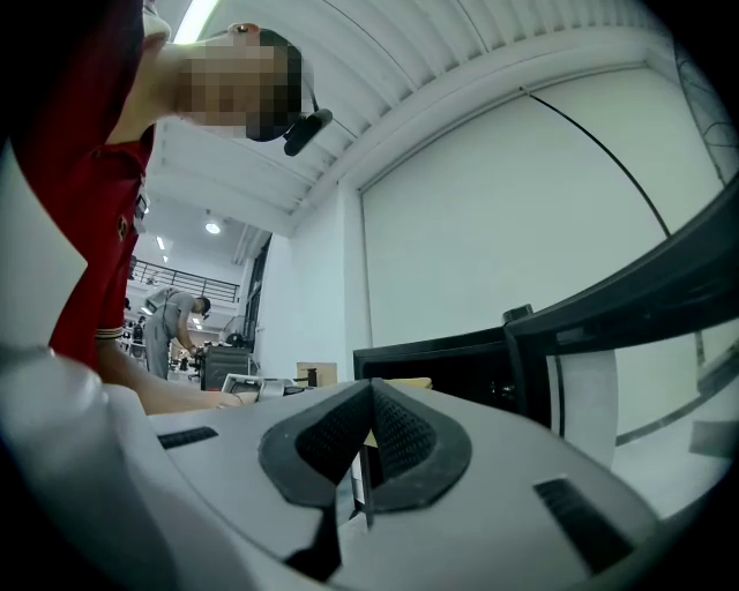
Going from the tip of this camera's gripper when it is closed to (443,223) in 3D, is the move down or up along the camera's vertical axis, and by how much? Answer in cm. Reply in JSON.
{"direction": "up", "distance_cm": 49.0}

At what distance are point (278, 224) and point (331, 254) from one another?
1.48m

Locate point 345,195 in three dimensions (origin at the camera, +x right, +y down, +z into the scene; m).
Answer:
(-0.244, -0.942, 1.548)

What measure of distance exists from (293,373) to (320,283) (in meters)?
0.88

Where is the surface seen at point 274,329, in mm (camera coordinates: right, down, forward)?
(-1221, 461, 2011)

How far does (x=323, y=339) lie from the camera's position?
4.009 ft

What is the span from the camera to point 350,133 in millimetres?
1373

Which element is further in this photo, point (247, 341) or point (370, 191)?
point (247, 341)

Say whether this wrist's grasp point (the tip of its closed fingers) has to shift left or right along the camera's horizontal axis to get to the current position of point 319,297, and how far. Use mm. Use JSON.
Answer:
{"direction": "left", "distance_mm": 416}

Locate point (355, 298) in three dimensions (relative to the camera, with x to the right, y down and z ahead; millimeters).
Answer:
(-113, 38, 1222)

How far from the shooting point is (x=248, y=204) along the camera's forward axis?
194.4cm

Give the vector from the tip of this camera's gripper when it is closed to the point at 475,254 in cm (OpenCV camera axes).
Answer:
(56.1, -25.9, 73.2)

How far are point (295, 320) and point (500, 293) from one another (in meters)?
1.66

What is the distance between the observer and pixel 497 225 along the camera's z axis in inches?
30.52

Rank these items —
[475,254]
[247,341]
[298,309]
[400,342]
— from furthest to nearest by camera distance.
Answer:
[247,341] > [298,309] > [400,342] > [475,254]

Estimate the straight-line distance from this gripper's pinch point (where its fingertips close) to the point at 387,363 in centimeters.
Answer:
27.6

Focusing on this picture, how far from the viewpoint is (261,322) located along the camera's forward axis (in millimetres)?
2502

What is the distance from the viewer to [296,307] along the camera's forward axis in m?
1.67

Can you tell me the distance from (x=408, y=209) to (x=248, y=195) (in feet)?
7.15

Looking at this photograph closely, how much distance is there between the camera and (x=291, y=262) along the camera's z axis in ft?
6.73

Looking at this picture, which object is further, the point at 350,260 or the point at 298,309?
the point at 298,309

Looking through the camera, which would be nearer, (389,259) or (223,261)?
(389,259)

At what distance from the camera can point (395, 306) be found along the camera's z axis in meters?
1.12

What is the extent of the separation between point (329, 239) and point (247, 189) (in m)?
1.57

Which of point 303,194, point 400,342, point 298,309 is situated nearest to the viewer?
point 400,342

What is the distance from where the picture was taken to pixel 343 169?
1610 millimetres

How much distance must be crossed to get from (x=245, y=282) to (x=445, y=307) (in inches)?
262.53
